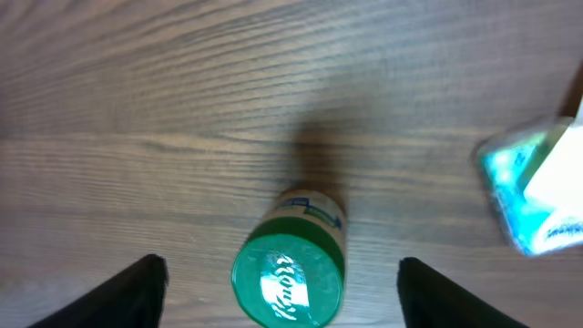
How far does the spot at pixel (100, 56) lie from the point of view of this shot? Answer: about 25.3 cm
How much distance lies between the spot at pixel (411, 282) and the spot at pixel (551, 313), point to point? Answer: about 22.8 cm
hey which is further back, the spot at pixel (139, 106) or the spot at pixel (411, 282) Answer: the spot at pixel (139, 106)
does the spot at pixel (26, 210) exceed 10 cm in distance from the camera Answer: yes
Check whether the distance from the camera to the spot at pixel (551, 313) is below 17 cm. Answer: no
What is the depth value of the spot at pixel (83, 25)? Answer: about 25.0 cm
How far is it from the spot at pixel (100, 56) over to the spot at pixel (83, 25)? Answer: about 2.9 cm
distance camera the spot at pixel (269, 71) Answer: about 22.7 cm
